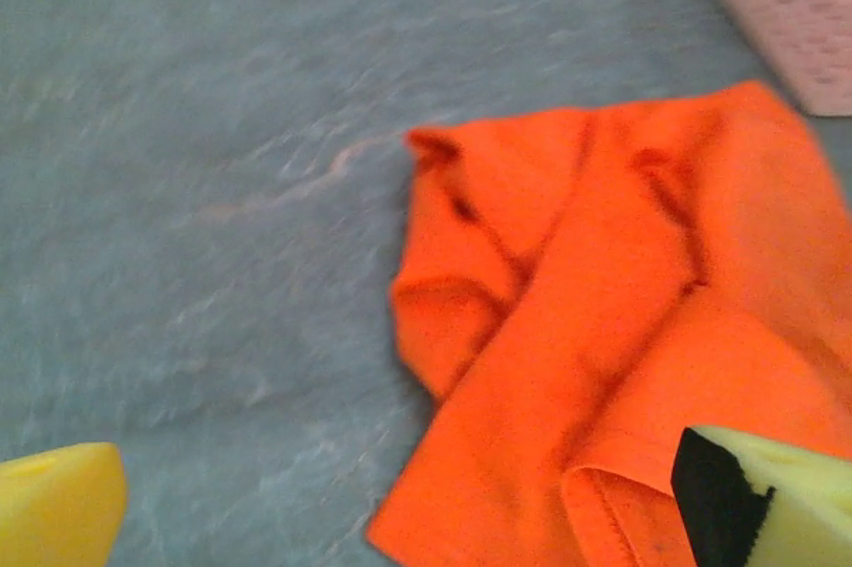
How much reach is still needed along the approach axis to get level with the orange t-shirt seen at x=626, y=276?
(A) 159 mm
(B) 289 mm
(A)
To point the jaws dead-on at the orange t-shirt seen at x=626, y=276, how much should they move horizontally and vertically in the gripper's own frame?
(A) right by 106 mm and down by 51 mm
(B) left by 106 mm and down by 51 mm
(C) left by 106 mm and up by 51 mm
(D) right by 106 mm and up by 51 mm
(A)
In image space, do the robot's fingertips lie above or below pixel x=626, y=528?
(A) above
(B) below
(A)
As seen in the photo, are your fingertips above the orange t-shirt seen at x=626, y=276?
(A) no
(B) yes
(A)
